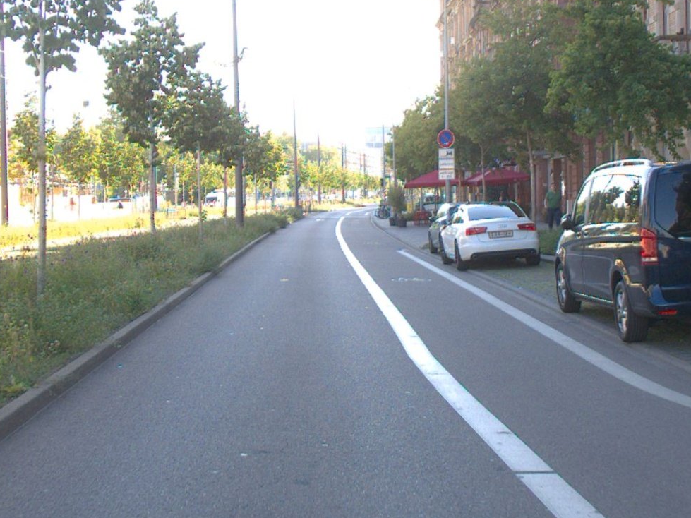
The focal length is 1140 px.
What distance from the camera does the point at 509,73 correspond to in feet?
107

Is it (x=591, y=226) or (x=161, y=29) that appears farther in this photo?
(x=161, y=29)

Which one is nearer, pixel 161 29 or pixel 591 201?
pixel 591 201

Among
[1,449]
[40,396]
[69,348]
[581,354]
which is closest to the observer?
[1,449]

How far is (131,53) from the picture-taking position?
23.3 m

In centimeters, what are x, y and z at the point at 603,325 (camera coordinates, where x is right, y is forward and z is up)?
(305, 1355, -75)

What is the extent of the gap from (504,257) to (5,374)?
19001 mm

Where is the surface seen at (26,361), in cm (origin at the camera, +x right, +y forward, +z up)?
(-253, 905, -77)

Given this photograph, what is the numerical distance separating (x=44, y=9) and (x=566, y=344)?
7.22 m

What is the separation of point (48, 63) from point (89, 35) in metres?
0.63

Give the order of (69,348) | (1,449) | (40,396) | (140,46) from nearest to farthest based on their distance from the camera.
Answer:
(1,449) → (40,396) → (69,348) → (140,46)

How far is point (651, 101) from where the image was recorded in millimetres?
23573

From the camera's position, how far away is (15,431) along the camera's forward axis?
7252 mm

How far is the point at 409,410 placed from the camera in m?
8.14

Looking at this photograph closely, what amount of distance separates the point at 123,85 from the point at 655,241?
14435 millimetres

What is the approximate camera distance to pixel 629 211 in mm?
12211

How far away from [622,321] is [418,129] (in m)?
51.4

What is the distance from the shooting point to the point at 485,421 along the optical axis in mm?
7805

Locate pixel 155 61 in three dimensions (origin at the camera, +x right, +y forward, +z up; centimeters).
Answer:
(-393, 2341, 389)

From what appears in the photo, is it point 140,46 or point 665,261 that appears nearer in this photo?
point 665,261

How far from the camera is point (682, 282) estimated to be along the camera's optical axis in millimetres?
11755

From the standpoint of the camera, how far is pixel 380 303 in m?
16.1

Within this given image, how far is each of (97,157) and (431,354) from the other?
54881 mm
